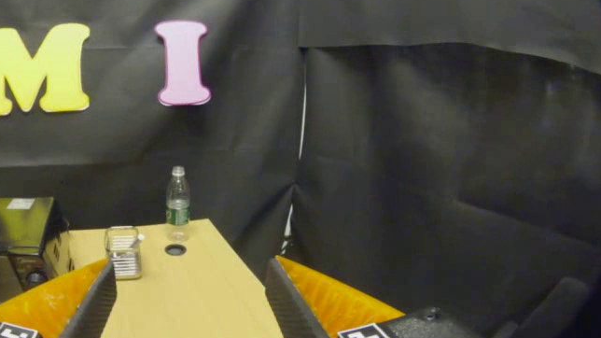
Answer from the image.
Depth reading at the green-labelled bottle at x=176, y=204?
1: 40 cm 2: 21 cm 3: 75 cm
3
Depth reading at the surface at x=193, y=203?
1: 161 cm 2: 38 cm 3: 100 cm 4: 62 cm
3
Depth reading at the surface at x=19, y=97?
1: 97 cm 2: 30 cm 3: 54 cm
3
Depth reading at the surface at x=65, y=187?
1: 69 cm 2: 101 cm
1
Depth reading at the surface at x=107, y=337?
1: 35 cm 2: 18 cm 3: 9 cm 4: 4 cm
1
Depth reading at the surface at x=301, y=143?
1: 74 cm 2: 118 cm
2
